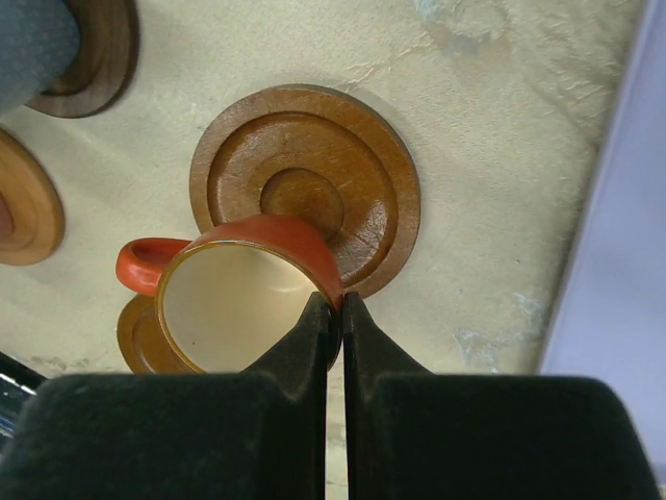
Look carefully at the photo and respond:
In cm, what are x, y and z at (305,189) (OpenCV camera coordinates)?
(-1.6, -3.1, 19.0)

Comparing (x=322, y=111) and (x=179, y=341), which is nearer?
(x=179, y=341)

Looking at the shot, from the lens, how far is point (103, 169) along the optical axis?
0.210 m

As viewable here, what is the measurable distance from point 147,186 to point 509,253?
0.184 m

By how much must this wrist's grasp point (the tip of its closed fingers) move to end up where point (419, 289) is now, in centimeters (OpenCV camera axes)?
(4.2, 0.2, 6.2)

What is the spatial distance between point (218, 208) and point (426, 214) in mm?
100

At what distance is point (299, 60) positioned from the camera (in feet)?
0.548

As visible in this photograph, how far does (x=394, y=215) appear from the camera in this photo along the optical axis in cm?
18.4

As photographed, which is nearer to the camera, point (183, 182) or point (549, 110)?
point (549, 110)

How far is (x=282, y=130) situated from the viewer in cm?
17.4

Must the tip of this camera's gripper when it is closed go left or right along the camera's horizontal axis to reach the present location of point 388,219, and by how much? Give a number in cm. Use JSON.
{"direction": "right", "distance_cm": 2.3}

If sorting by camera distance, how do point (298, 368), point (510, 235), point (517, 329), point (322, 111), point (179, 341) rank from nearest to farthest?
point (298, 368)
point (179, 341)
point (322, 111)
point (510, 235)
point (517, 329)

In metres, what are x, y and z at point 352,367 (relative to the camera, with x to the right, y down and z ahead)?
(0.002, 0.022, 0.081)

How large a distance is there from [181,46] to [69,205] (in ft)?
0.383

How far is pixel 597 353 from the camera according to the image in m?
0.210

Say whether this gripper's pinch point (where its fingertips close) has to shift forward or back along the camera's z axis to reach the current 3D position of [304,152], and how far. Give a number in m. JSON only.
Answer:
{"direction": "forward", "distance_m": 0.028}

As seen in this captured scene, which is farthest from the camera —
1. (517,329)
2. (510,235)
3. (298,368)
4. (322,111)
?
(517,329)

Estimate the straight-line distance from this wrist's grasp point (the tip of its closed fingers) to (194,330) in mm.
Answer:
54

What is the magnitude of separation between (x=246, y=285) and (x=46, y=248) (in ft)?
0.484

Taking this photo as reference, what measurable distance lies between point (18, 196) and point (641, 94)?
0.296m

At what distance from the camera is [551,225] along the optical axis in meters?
0.183

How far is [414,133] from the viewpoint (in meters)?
0.173

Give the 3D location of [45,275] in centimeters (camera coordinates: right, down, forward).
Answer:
(-18.7, 1.3, 25.7)

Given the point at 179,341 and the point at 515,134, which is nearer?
the point at 179,341

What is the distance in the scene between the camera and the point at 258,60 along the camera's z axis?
0.556 ft

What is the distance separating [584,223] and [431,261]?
2.70 inches

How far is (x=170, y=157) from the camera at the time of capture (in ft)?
0.654
